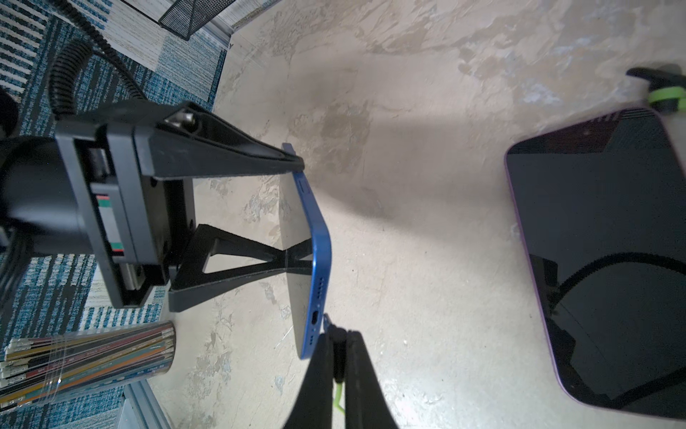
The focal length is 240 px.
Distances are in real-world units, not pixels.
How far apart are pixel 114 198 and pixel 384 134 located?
0.215 m

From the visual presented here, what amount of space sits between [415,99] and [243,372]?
36.3cm

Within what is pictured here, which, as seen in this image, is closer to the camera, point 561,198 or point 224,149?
point 224,149

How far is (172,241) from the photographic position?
15.9 cm

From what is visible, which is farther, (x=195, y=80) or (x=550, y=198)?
(x=195, y=80)

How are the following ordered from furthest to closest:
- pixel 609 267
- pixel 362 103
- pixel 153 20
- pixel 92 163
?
1. pixel 153 20
2. pixel 362 103
3. pixel 609 267
4. pixel 92 163

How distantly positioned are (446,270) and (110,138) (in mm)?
213

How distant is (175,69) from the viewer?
0.540m

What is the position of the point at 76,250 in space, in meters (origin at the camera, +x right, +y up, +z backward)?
(-0.134, -0.018, -0.123)

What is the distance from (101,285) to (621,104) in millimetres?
765

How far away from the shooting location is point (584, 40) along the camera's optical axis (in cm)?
16.4

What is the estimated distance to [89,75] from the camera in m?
0.440

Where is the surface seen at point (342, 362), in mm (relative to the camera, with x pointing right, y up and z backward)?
(1, -50, -86)

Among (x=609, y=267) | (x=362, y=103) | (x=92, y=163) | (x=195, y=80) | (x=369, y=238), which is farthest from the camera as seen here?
(x=195, y=80)

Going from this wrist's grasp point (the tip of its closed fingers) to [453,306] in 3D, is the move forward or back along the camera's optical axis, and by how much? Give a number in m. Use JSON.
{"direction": "forward", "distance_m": 0.087}

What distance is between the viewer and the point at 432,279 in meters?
0.195

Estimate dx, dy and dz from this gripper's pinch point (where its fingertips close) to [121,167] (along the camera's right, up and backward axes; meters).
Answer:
(-0.096, 0.069, -0.011)

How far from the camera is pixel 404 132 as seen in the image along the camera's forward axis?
23.5cm

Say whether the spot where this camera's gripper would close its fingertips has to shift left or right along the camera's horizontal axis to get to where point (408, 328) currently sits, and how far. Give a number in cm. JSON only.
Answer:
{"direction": "right", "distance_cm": 5.7}

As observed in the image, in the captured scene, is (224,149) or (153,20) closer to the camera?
(224,149)

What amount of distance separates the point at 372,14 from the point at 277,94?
17.6cm

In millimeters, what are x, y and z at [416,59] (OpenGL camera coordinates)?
(78, 143, -242)

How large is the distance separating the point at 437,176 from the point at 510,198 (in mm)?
55

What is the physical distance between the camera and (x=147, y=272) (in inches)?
5.94

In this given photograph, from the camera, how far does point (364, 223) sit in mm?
242

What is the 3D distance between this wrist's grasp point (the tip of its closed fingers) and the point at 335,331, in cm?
0.7

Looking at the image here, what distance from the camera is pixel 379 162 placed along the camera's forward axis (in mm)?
245
